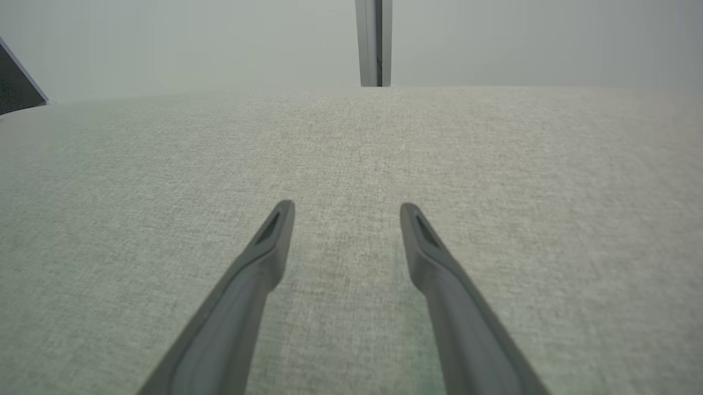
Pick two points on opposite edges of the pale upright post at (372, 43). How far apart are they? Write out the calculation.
Actual span ≈ 6.4 cm
Edge pixels: (357, 43), (391, 43)
Span in pixels = 391 − 357 = 34 px
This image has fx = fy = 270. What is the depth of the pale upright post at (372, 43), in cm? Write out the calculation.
Distance from the camera = focal length × actual span ÷ span in pixels = 270 × 6.4 ÷ 34 = 50.8 cm
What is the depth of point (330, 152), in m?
0.179
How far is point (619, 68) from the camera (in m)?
0.442
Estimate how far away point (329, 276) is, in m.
0.110
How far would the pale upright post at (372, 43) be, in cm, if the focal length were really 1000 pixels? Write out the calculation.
Distance from the camera = focal length × actual span ÷ span in pixels = 1000 × 6.4 ÷ 34 = 188.2 cm
